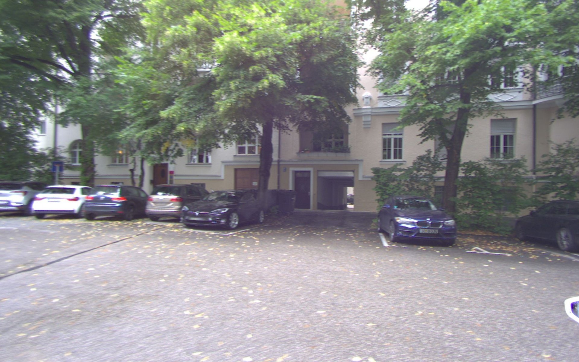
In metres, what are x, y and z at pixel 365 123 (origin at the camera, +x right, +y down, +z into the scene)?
(4.78, -3.76, 19.39)

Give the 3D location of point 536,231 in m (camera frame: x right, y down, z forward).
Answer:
(8.02, 1.54, 9.74)

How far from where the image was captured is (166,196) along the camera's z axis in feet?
38.9

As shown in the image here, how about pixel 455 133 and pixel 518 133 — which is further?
pixel 518 133

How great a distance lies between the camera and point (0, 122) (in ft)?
75.0

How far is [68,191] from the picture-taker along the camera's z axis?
41.4ft

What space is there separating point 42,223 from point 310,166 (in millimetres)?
14228

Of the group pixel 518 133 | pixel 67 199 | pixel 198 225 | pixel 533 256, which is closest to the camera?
pixel 533 256

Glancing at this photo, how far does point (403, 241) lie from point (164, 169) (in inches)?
819

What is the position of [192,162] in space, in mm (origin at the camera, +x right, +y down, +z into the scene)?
(-7544, -1490, 22607)

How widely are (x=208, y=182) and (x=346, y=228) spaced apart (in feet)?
43.7

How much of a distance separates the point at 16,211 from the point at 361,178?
18.7 metres

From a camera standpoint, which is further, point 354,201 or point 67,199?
point 354,201

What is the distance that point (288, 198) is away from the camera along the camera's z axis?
1600cm

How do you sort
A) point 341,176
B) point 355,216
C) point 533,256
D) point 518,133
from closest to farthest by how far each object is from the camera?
point 533,256, point 355,216, point 518,133, point 341,176

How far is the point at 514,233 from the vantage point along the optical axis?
1115cm

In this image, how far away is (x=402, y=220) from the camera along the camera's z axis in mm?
8502

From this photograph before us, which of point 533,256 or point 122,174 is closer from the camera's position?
point 533,256

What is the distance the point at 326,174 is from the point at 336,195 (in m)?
7.82

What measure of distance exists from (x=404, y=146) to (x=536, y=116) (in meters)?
7.28

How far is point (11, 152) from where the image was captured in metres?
17.5

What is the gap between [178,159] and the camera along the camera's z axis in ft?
75.3

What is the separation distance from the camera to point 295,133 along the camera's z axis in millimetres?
20645
